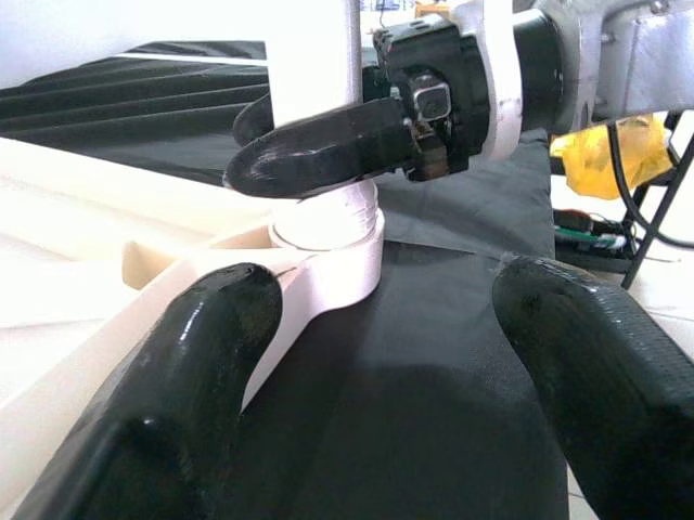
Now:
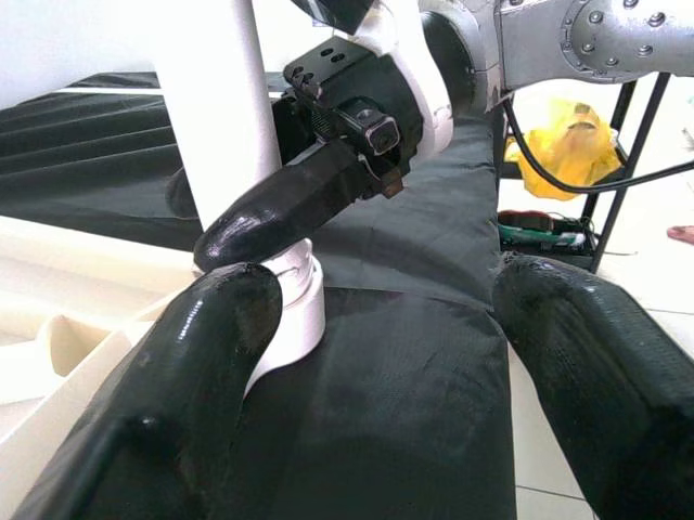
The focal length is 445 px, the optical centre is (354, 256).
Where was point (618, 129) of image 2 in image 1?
[672, 129]
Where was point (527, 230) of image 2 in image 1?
[565, 229]
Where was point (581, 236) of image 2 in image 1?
[622, 239]
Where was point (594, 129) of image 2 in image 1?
[647, 128]
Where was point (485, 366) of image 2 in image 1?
hidden
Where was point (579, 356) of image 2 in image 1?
on the gripper
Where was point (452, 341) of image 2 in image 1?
hidden
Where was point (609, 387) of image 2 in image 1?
on the gripper
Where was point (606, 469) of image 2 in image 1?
on the gripper
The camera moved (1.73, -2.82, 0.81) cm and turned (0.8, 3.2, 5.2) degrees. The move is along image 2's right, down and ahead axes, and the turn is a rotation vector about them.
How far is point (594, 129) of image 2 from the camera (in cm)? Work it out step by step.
Same point in image 1: (647, 128)
Lens distortion: small
With the camera's turn undone = (647, 128) rotated by (-0.8, -3.2, -5.2) degrees = (600, 115)
Shift in y = 115 − 129 = -14 px
Pixels from centre = 115 − 256 = -141 px
Depth = (focal length × move down − pixels from centre × move ahead) ÷ shift = (445 × (-2.82) − (-141) × 0.81) ÷ (-14) = (-1254.9 − (-114.21)) ÷ (-14) = -1140.69 ÷ (-14) = 81.5 cm
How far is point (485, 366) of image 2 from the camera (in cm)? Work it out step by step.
Same point in image 1: hidden, so can't triangulate
Estimated depth ≈ 23.0 cm
